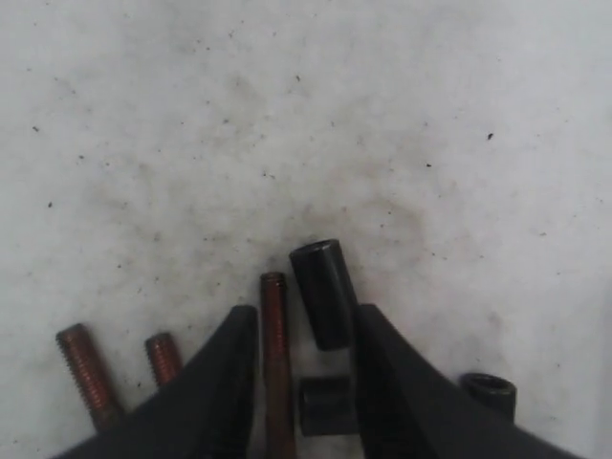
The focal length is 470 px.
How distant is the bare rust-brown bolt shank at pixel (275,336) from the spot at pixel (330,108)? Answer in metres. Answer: 0.079 m
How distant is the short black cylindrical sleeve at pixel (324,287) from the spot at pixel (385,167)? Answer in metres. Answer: 0.049 m
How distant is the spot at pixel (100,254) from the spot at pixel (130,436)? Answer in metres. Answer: 0.100 m
